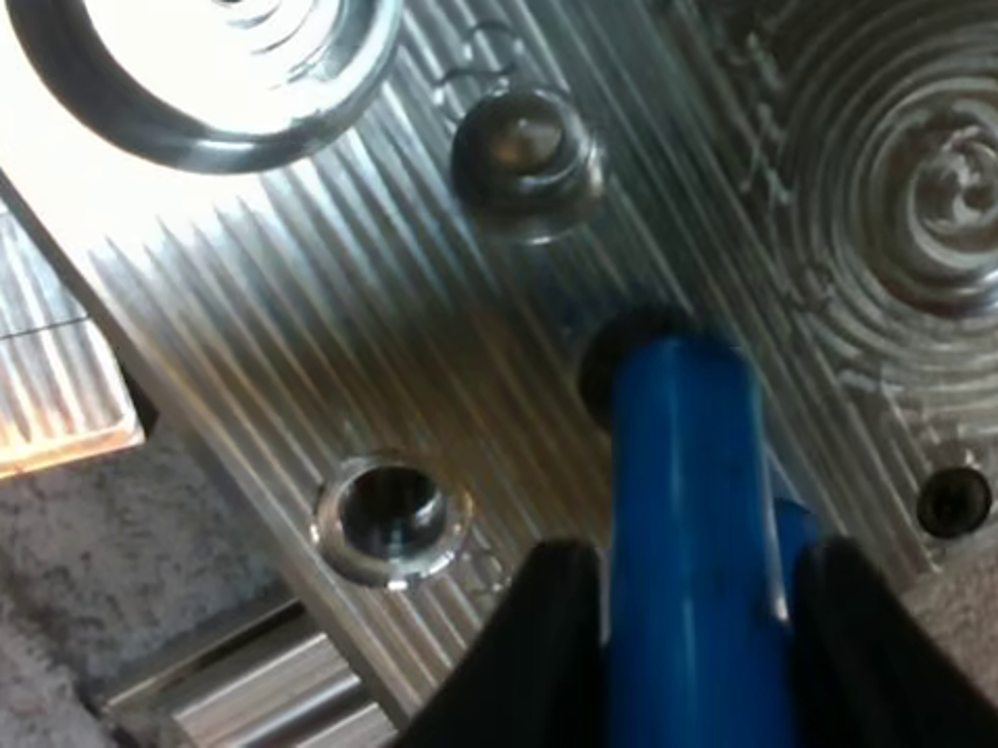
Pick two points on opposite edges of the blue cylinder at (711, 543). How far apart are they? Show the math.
Actual size: about 1.4 cm
Endpoints: (614, 543), (775, 543)
Apparent size = 775 - 614 = 161 px
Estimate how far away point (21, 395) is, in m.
0.176
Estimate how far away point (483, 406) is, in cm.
15.6
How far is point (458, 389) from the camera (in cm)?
15.5
